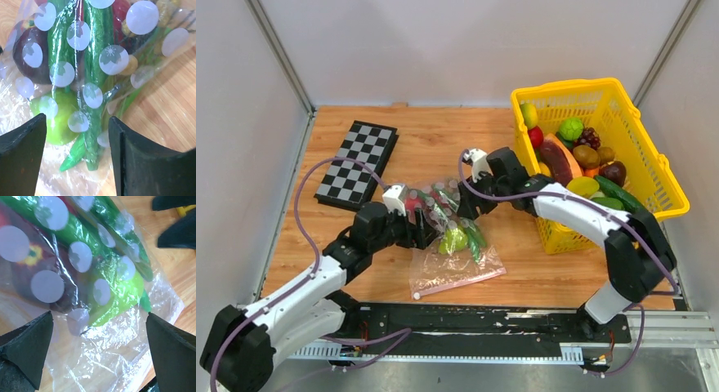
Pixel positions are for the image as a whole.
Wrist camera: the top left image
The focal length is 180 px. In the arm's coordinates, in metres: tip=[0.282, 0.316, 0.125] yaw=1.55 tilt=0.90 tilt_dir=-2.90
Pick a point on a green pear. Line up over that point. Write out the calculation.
Green pear: at (55, 118)
Going straight down, the gripper lands at: (89, 113)
Offset right in the image ≈ -0.038 m
Offset up in the image ≈ -0.006 m
Image right, in the arm's axes = (cos(yaw), sin(yaw)) = (cos(1.55), sin(1.55)) = (0.021, 1.000)
Image up, in the arm's axes = (-sin(yaw), cos(yaw)) = (-1.000, 0.021)
Move = offset right * image right + offset up * image up = -0.038 * (0.021, 1.000) + (-0.006) * (-1.000, 0.021) = (0.005, -0.038) m
Target = tip + move = (0.282, 0.316) + (0.005, -0.038) = (0.287, 0.278) m
Distance to move = sqrt(0.005^2 + (-0.038)^2) = 0.038 m
Lined up before the move (within 0.02 m)? 0.038 >= 0.02, so no
